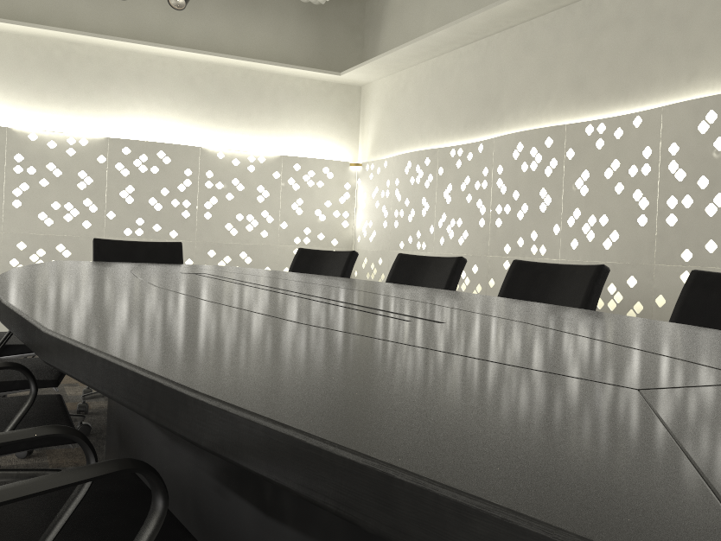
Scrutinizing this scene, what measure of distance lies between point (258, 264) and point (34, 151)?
5.34ft

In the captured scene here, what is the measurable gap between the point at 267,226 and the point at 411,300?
152 inches

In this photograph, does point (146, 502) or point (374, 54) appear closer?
point (146, 502)

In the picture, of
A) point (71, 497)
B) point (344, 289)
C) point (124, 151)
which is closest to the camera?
point (71, 497)

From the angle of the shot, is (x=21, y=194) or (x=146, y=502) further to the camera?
(x=21, y=194)

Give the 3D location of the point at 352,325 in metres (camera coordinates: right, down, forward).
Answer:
(-0.01, 0.08, 1.13)

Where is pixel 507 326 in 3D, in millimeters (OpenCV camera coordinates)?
(236, 89, 1221)

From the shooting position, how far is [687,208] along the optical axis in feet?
9.76

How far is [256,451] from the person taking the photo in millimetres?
513

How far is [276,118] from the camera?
5650mm

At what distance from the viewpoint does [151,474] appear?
72 centimetres

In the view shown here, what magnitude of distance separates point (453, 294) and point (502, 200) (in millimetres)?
2129

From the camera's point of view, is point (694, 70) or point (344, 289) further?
point (694, 70)

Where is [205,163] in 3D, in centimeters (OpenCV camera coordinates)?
(-107, -74, 531)

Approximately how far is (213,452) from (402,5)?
521 centimetres

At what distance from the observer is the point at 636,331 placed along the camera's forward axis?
1231mm

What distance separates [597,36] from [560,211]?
0.84 meters

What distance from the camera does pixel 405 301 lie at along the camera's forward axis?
170 cm

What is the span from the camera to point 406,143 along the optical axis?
5234 millimetres

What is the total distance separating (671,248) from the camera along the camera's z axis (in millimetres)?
3047

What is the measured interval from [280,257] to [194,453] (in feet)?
14.0

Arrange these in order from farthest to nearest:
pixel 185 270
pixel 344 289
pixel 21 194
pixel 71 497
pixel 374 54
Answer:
1. pixel 374 54
2. pixel 21 194
3. pixel 185 270
4. pixel 344 289
5. pixel 71 497

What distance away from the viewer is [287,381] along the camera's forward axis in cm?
64
